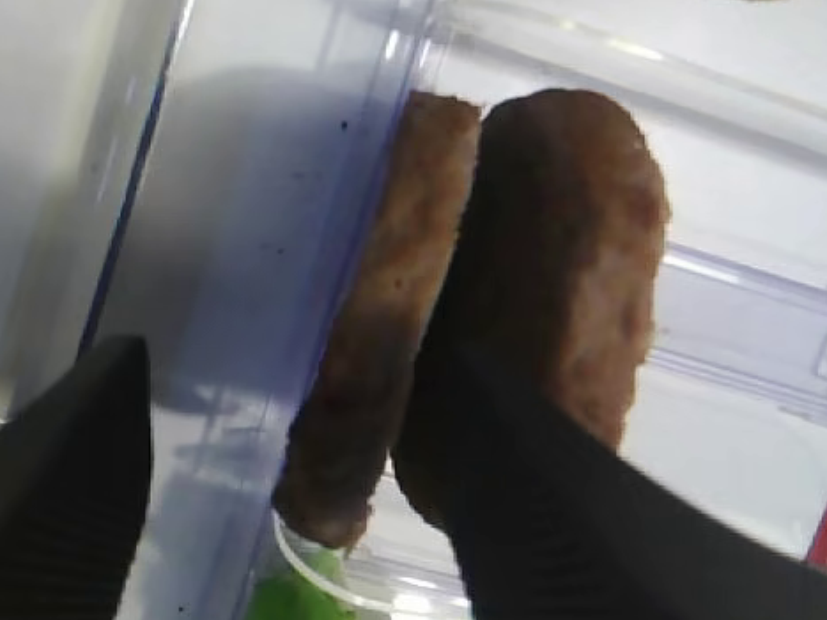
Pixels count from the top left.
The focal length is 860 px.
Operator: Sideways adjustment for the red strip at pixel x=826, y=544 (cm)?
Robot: Best guess: 15.5 cm right.
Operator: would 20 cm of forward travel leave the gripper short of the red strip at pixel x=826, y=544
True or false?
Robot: false
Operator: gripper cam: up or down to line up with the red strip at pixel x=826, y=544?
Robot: Should be down.
